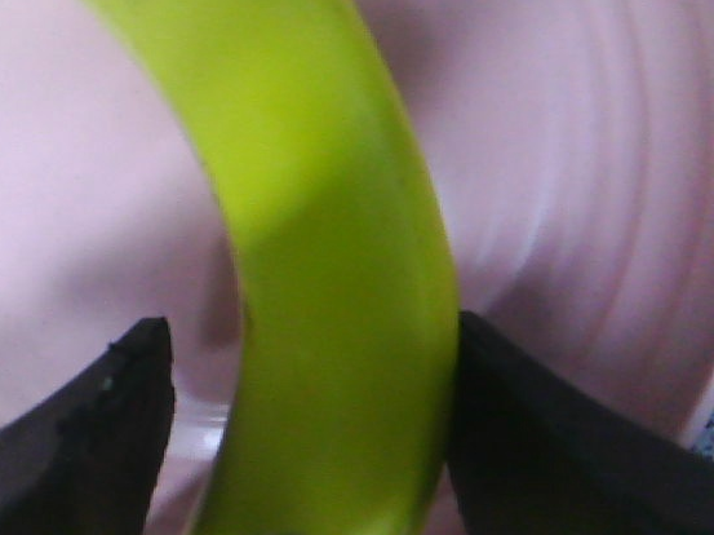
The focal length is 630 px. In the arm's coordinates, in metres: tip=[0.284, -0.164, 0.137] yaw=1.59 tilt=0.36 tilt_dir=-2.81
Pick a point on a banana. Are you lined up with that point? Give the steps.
Banana: pixel (314, 184)
Going straight down, the gripper lands at: (299, 390)
Gap right in the picture: about 0.003 m
Gap up in the picture: about 0.037 m
Picture right, in the arm's axes = (cos(yaw), sin(yaw)) = (cos(1.59), sin(1.59)) = (-0.019, 1.000)
Picture up, in the arm's axes = (-sin(yaw), cos(yaw)) = (-1.000, -0.019)
Move = gap right * picture right + gap up * picture up = 0.003 * (-0.019, 1.000) + 0.037 * (-1.000, -0.019) = (-0.037, 0.002) m
Target = tip + move = (0.284, -0.164) + (-0.037, 0.002) = (0.247, -0.162) m
Distance to move = sqrt((-0.037)^2 + 0.002^2) = 0.037 m
Lined up (within 0.02 m)? 0.037 >= 0.02, so no
